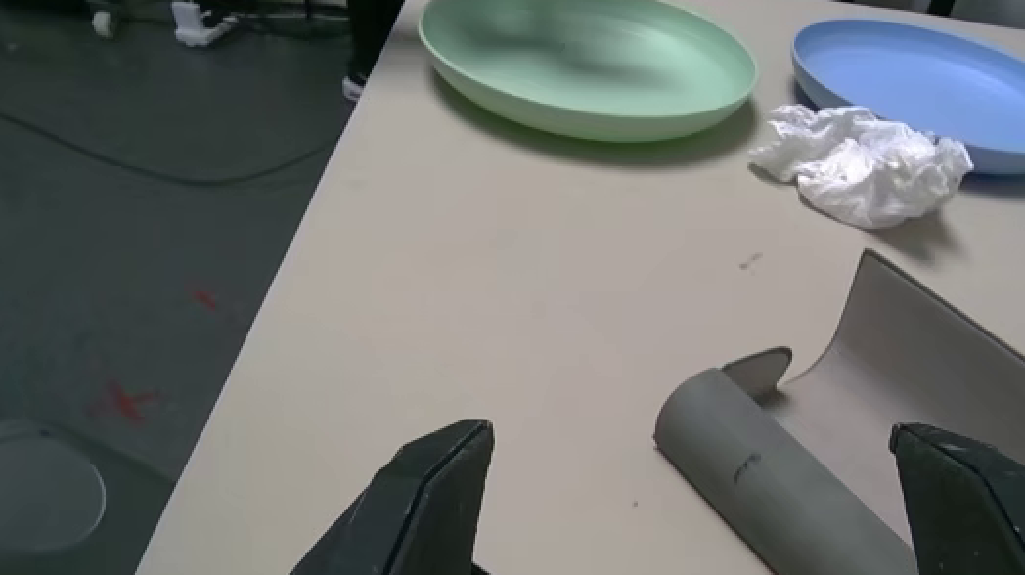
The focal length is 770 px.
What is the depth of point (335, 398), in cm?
23.7
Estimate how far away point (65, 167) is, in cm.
154.9
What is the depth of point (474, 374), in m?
0.26
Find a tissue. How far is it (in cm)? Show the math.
Pixel: (867, 171)
Edge pixels: (773, 137), (947, 198)
Span in pixels = √((947 - 773)² + (198 - 137)²) = 184 px
True span ≈ 9.0 cm
Depth = focal length · true span / span in pixels = 770 · 9.0 / 184 = 37.7 cm
